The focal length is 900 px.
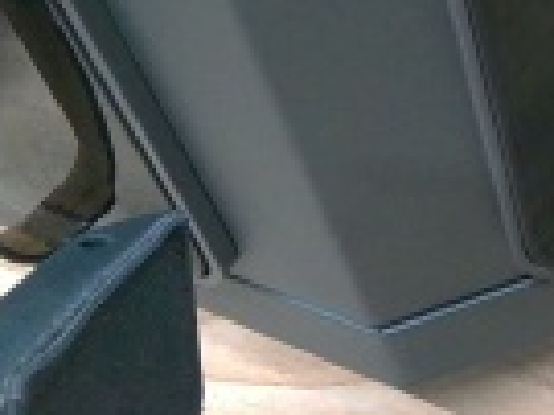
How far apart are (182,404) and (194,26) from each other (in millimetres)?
56

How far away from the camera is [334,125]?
5.32 inches

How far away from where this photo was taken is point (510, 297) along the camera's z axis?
0.166 meters

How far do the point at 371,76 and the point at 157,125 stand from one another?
42 millimetres

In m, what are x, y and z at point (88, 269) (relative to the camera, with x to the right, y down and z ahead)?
(-0.016, 0.006, 0.086)

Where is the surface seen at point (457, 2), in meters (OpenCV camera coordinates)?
(0.024, -0.027, 0.117)

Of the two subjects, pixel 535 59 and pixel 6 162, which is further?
pixel 6 162

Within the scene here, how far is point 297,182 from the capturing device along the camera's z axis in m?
0.144

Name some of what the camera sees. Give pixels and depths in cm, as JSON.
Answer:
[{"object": "grey rack", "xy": [322, 117], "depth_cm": 13.4}]

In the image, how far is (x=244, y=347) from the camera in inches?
9.08

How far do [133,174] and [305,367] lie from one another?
0.074 metres

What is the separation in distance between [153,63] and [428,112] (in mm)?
44

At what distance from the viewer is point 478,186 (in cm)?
14.6

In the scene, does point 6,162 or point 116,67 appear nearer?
point 116,67

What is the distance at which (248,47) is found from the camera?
0.411ft

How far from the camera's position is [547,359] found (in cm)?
19.6

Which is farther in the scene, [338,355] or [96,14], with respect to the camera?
[338,355]

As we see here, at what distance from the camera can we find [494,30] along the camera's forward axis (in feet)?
0.393
